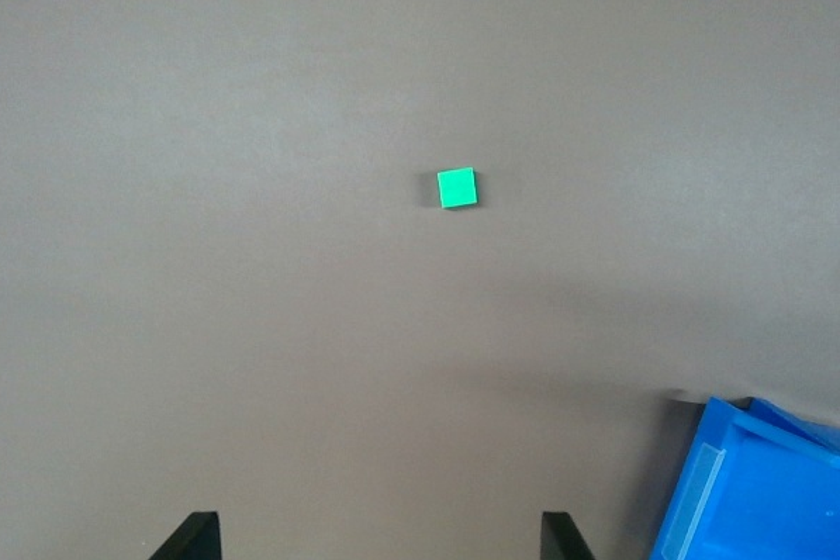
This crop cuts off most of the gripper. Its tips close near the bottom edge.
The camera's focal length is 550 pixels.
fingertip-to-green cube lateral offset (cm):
5.1 right
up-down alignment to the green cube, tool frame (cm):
18.2 up
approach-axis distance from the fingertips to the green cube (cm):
40.2
